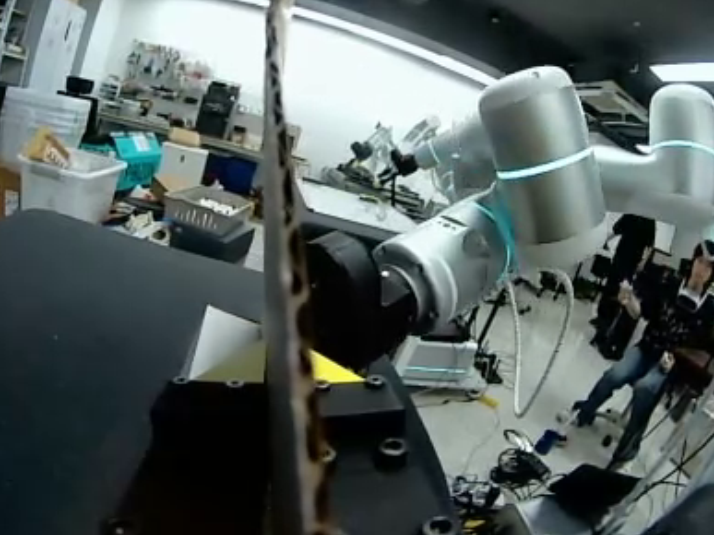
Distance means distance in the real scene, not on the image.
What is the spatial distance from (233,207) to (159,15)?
4.424m

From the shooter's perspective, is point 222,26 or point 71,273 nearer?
point 71,273

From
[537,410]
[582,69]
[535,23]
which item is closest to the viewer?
[537,410]

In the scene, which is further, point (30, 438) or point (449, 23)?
point (449, 23)

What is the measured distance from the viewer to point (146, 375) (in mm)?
328

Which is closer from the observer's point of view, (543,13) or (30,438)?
(30,438)

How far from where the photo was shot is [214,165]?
13.285 feet

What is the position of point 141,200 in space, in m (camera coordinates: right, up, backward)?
(-0.858, 0.254, -1.370)

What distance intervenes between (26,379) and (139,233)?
1065mm

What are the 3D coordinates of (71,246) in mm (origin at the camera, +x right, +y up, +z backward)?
(-442, 18, -490)

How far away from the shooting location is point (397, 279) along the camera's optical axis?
0.325 meters

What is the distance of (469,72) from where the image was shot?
16.363ft

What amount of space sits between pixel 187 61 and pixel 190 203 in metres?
4.088

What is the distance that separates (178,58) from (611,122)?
6.399 metres

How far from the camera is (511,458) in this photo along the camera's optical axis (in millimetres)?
1530

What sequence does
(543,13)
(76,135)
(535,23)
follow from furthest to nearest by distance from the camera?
1. (535,23)
2. (543,13)
3. (76,135)

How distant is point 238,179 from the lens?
4.193 metres

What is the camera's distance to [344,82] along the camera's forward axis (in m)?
4.646

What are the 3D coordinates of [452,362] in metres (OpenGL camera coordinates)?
(0.493, -0.485, -1.898)

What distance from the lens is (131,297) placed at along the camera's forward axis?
1.454 ft

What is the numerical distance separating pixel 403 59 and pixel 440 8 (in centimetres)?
93.1

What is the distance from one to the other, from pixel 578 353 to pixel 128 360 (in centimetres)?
382.2

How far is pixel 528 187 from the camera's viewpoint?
0.337 m
